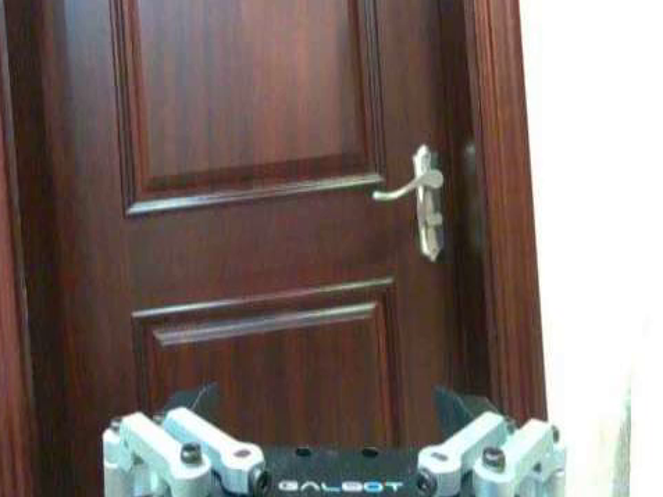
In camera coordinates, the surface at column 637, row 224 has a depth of 71.0 cm.
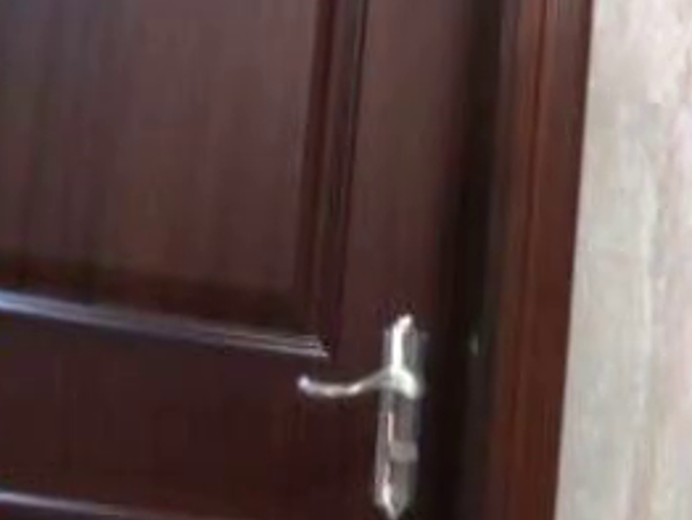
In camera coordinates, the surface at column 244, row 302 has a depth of 81.5 cm.
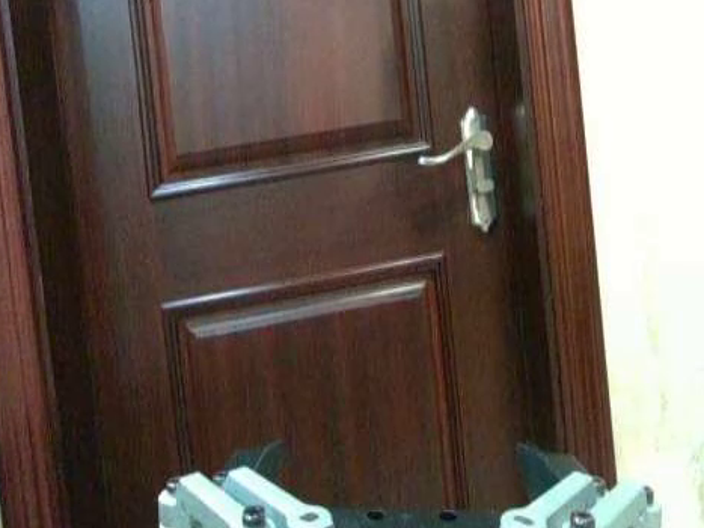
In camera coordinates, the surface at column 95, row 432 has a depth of 73.7 cm.
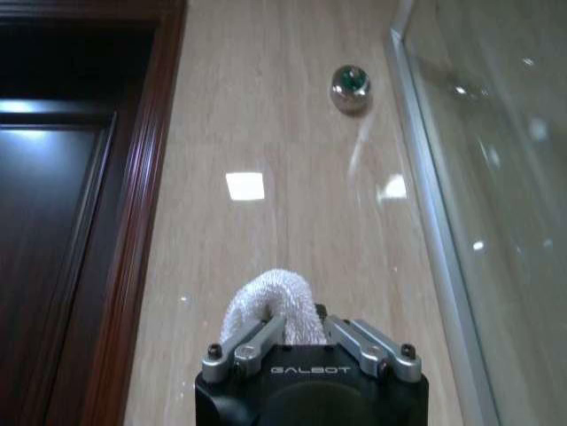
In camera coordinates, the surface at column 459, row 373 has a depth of 42.5 cm.
